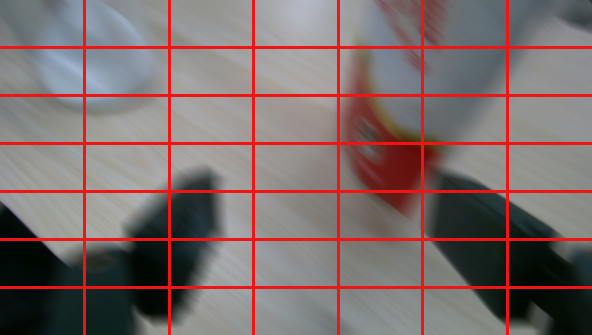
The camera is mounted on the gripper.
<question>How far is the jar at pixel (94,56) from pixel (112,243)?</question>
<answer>~0.131 meters</answer>
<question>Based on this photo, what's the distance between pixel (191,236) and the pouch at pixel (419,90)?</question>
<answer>~0.106 meters</answer>
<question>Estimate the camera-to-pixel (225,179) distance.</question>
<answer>~0.193 meters</answer>
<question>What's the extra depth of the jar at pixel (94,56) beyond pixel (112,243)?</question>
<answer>~0.044 meters</answer>
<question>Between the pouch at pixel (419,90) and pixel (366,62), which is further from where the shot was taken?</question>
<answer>Pixel (366,62)</answer>
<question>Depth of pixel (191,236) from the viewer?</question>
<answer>~0.077 meters</answer>
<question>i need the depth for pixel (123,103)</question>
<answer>~0.229 meters</answer>
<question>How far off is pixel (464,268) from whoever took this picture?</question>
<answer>~0.084 meters</answer>
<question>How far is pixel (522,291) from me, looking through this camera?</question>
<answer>~0.068 meters</answer>
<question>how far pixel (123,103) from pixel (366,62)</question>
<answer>~0.181 meters</answer>
